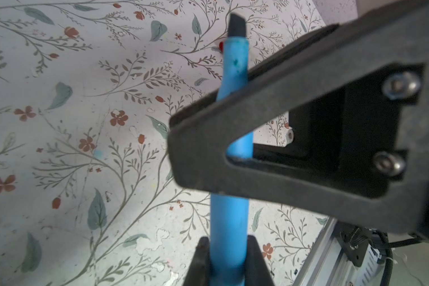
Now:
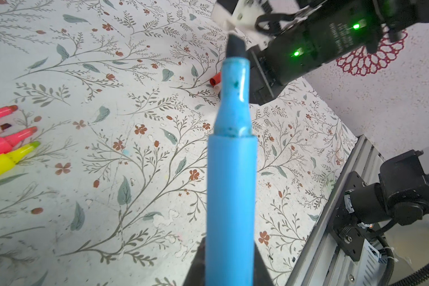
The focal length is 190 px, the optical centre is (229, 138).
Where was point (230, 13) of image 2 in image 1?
out of view
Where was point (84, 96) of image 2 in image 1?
[29, 65]
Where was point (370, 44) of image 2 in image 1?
moved
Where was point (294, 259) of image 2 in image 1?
[296, 272]
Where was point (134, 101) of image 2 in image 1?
[110, 73]
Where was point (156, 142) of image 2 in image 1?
[141, 137]
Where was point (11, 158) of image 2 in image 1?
out of view
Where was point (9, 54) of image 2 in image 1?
out of view
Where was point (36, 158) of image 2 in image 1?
out of view
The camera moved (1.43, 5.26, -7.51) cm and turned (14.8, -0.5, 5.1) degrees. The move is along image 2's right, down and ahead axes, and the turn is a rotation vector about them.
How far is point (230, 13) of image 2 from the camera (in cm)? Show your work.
Same point in image 1: out of view, so can't triangulate
Depth by eye ≈ 24.2 cm
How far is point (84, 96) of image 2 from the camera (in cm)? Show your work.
Same point in image 1: (29, 65)
Lens distortion: small, but non-square pixels can throw off triangulation
Depth by eye ≈ 25.3 cm
